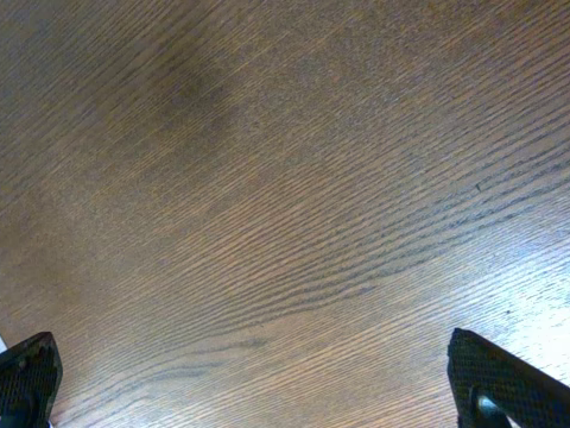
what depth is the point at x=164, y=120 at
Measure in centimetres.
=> ~22.9 centimetres.
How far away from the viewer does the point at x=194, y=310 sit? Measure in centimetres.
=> ~24.9 centimetres.
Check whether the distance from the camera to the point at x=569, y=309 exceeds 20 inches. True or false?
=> False.
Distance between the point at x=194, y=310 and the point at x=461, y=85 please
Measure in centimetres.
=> ~20.3 centimetres.
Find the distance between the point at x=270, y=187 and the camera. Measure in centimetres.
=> ~22.8 centimetres.
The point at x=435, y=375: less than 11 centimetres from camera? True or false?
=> False.
